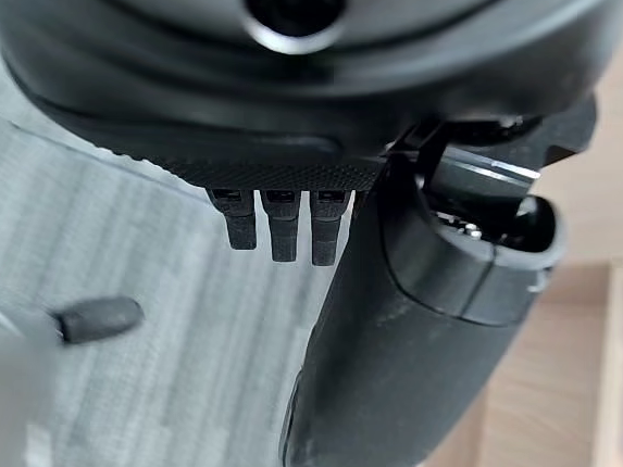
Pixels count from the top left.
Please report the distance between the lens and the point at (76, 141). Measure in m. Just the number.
0.531

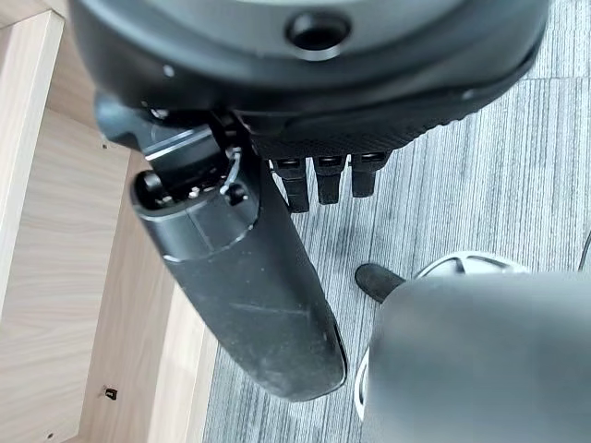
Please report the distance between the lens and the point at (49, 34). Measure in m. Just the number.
0.305

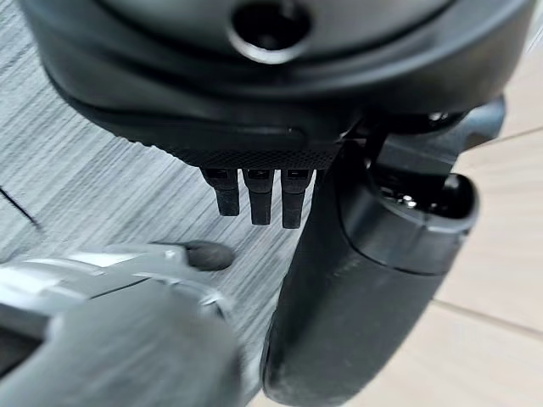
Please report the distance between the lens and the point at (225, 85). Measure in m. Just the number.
0.046

